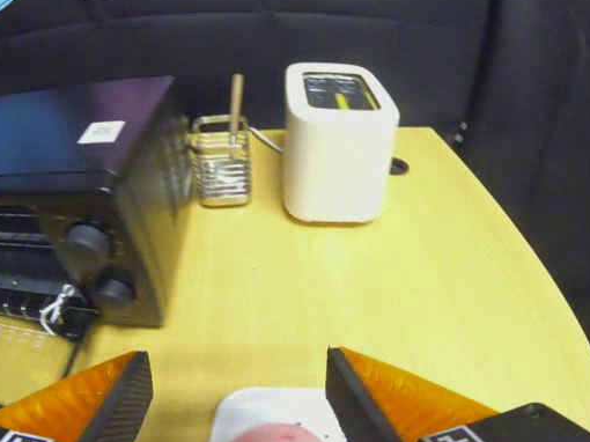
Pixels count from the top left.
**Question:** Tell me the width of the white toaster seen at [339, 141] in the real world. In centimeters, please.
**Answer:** 12.4 centimeters

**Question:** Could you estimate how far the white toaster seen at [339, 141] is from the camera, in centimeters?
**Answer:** 39.5 centimeters

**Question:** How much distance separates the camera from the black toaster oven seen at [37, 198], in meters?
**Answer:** 0.241 meters

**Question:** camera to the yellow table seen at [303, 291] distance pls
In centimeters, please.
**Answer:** 39.1 centimeters

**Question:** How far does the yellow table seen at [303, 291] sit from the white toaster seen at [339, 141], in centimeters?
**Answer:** 18.7 centimeters

